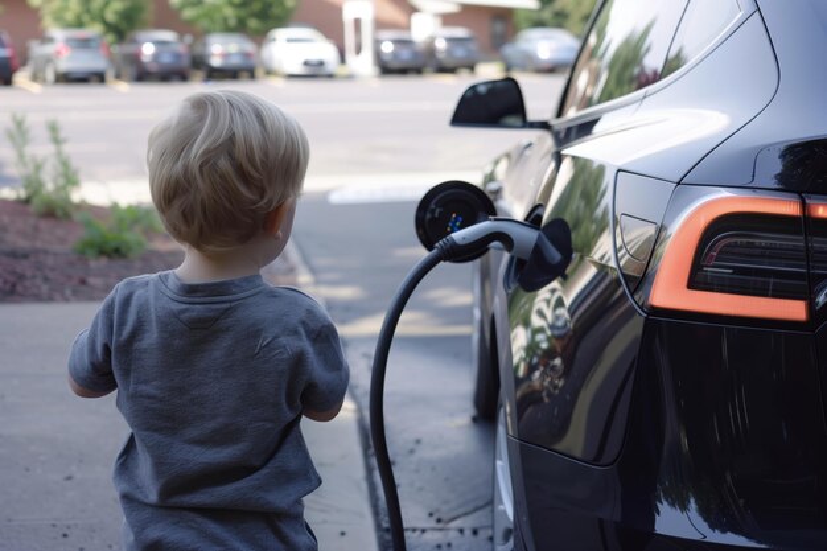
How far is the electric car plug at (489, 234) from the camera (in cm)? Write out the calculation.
Edge pixels: (435, 244), (537, 239)
True size ≈ 23.4 cm
Size in pixels = √((537 − 435)² + (244 − 239)²) = 102 px
Focal length ≈ 1200 px
Depth = focal length × true size ÷ size in pixels = 1200 × 23.4 ÷ 102 = 275.3 cm
